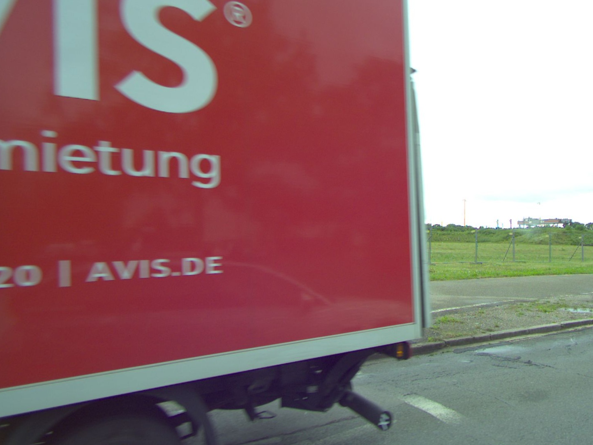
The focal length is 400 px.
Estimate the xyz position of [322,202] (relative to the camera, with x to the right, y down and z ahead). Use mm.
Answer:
(146, -108, 2236)

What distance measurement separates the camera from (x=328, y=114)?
2290 millimetres

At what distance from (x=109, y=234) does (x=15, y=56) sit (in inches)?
29.9

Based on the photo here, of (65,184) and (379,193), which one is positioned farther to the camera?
(379,193)

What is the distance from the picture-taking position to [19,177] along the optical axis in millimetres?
1709

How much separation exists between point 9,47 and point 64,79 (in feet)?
0.66

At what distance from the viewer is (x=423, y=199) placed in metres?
2.54

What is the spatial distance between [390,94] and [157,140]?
139cm

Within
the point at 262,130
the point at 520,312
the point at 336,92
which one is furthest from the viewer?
the point at 520,312

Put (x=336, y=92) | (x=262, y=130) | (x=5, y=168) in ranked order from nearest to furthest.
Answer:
1. (x=5, y=168)
2. (x=262, y=130)
3. (x=336, y=92)

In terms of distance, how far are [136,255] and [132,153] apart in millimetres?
432

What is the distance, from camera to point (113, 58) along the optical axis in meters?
1.85

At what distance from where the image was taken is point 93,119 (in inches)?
71.1

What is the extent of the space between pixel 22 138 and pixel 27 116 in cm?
9

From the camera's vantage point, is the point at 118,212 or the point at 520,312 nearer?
the point at 118,212

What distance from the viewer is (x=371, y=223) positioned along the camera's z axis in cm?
236

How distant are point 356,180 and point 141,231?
3.87 ft

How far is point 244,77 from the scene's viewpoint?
209cm

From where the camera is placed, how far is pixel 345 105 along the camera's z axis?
233 centimetres

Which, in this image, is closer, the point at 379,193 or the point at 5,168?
the point at 5,168

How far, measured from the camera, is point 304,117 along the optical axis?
87.2 inches

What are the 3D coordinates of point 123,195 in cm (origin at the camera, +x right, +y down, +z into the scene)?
(-76, -11, 186)

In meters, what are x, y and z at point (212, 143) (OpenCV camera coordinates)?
(-0.40, -0.37, 2.01)
